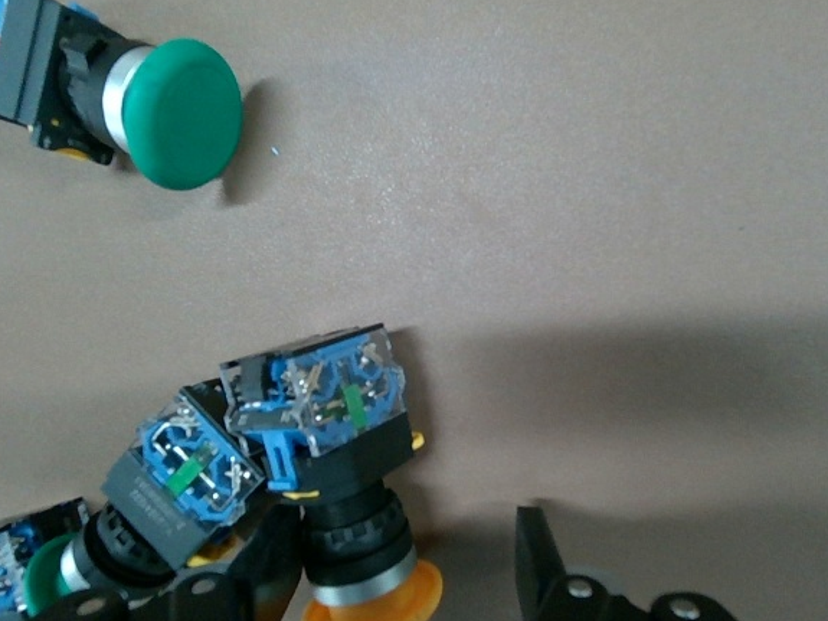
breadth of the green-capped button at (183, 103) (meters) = 0.032
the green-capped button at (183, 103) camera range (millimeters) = 143
